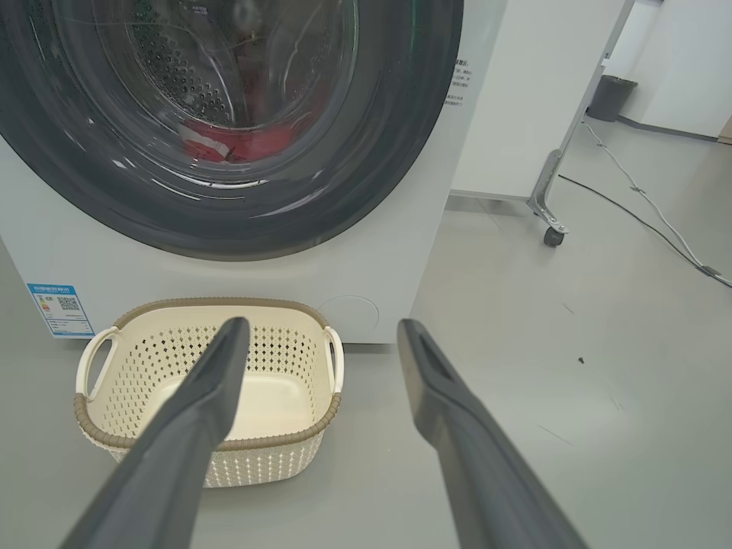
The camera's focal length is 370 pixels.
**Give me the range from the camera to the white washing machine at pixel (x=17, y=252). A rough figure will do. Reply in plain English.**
Somewhere near 18 in.

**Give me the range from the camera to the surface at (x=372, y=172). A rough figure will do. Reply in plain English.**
It's 17 in away.

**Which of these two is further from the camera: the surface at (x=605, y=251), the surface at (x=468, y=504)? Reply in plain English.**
The surface at (x=605, y=251).

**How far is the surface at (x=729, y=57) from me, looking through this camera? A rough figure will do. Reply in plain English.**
Somewhere near 107 in.

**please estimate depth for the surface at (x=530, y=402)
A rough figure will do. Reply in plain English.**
Estimated at 26 in.

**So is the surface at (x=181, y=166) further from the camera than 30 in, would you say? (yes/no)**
no

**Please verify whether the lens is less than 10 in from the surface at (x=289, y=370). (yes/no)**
no

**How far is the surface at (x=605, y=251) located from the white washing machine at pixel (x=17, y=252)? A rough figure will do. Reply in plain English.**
Estimated: 57 in.

